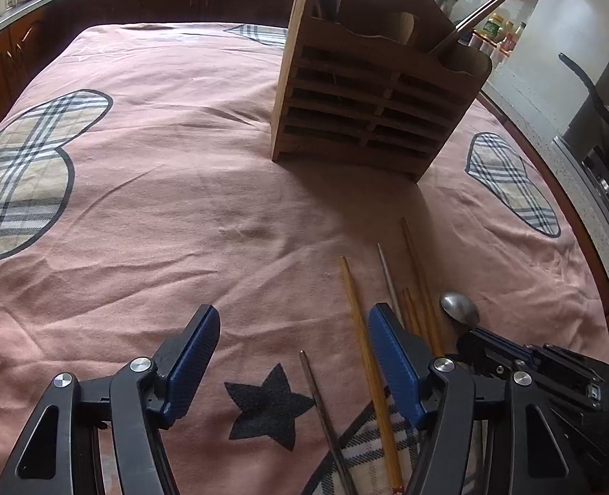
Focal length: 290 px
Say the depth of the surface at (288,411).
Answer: 12.6 centimetres
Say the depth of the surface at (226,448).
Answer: 10.8 centimetres
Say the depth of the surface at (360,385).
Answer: 14.2 centimetres
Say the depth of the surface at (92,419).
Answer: 6.0 centimetres
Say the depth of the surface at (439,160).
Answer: 29.2 centimetres
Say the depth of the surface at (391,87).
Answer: 17.2 centimetres
